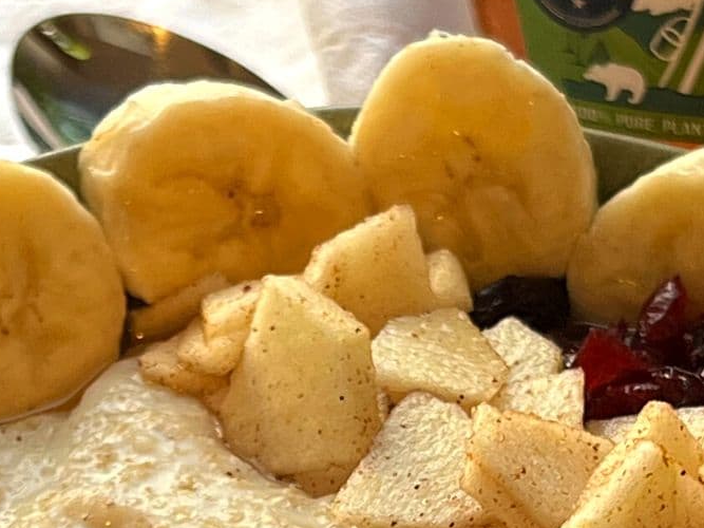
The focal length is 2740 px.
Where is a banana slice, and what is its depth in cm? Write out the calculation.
Position in the image: (214, 185)
Endpoints: (82, 185), (363, 185)
Apparent span = 363 - 82 = 281 px
Actual span ≈ 3.5 cm
Depth = focal length · actual span / apparent span = 2740 · 3.5 / 281 = 34.1 cm
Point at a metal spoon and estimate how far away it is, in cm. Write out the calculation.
Position in the image: (102, 70)
Endpoints: (12, 87), (279, 90)
Apparent span = √((279 - 12)² + (90 - 87)²) = 267 px
Actual span ≈ 4.0 cm
Depth = focal length · actual span / apparent span = 2740 · 4.0 / 267 = 41.0 cm
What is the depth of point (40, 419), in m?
0.333
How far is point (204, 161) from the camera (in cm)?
33.4
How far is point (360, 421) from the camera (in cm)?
31.5
